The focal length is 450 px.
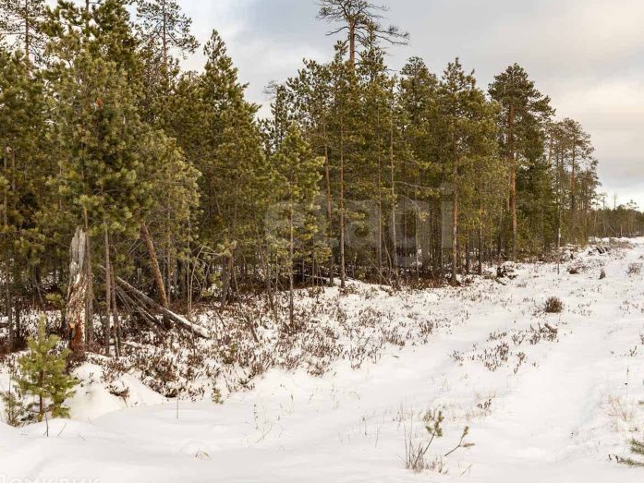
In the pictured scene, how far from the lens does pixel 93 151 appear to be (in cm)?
1125

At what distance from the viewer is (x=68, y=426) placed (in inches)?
246

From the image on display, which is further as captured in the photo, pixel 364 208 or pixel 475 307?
pixel 364 208

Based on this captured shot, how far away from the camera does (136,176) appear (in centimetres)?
1149

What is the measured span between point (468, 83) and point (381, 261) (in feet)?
37.6

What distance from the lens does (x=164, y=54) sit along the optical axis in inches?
954

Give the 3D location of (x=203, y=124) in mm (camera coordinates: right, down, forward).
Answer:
(-4603, -4637, 17901)

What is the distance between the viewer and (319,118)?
873 inches

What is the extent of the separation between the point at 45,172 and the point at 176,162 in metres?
3.76

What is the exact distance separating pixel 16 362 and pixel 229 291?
11254 millimetres

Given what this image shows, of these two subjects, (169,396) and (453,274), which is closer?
(169,396)

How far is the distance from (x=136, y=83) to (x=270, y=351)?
406 inches

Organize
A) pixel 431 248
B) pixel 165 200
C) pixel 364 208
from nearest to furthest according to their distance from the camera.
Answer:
pixel 165 200 → pixel 364 208 → pixel 431 248

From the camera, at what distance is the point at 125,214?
11.5 meters

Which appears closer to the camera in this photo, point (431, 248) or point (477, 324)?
point (477, 324)

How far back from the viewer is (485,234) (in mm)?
30559

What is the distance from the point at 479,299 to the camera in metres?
21.1

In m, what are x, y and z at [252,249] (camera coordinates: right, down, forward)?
(-2.98, 0.35, 19.98)

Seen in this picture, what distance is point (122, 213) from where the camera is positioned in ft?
38.2

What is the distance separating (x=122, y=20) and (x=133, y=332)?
403 inches

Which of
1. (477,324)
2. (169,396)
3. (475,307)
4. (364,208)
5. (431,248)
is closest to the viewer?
(169,396)

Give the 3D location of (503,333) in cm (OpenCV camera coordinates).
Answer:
(551, 280, 1325)

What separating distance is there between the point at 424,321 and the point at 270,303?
6417 mm
